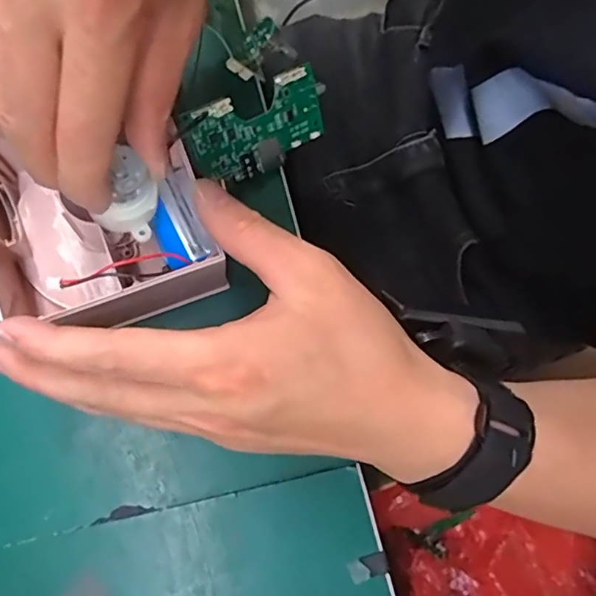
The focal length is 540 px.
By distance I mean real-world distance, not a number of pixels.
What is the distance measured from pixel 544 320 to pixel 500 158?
0.349ft

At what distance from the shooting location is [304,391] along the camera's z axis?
200 millimetres

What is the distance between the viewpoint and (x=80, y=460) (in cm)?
24.8

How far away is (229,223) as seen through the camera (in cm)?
21.8

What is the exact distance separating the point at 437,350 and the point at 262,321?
9.0 cm

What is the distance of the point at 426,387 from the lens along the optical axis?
0.212 metres

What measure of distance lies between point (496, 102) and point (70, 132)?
24.9 centimetres

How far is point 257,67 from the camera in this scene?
11.66 inches

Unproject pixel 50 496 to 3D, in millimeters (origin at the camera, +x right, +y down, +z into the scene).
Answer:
(-120, 96, 242)

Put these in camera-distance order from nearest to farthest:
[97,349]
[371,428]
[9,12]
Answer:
[9,12] → [97,349] → [371,428]

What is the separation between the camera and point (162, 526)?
0.246m

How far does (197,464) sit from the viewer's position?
0.256m

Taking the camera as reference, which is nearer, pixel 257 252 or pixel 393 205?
pixel 257 252

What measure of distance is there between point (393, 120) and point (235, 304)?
286 mm

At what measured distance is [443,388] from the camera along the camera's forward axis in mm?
216

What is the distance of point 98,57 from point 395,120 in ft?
1.055

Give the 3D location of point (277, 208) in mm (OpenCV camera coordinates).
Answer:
(-13, -48, 294)

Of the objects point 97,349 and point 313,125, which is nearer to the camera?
point 97,349

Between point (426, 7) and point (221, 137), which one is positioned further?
point (426, 7)

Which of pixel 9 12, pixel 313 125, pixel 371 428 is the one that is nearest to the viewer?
pixel 9 12

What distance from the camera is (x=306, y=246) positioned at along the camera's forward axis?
217 mm

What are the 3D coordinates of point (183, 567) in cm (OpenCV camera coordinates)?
(-5.5, 12.9, 24.5)

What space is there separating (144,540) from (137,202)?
157 millimetres
